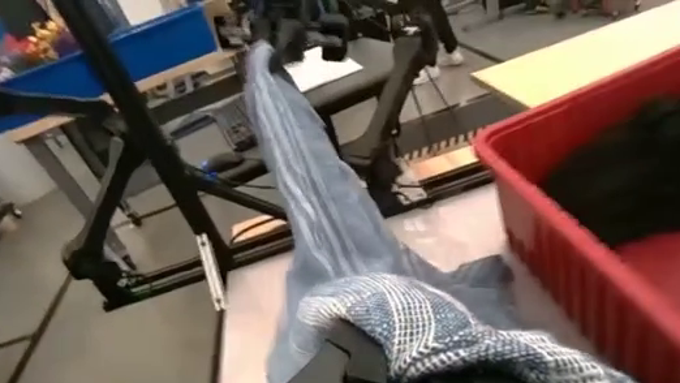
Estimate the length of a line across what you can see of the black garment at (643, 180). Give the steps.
True size ~ 17.2 cm
Endpoints: (630, 118), (655, 232)
Apparent size = sqrt((655 - 630)**2 + (232 - 118)**2) = 117 px
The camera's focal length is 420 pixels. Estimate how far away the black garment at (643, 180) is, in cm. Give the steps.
Depth = focal length * true size / apparent size = 420 * 17.2 / 117 = 61.7 cm
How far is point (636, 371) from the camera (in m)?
0.445
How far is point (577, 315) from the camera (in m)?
0.549
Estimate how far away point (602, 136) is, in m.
0.631
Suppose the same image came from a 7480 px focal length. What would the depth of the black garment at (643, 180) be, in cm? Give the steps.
Depth = focal length * true size / apparent size = 7480 * 17.2 / 117 = 1099.6 cm
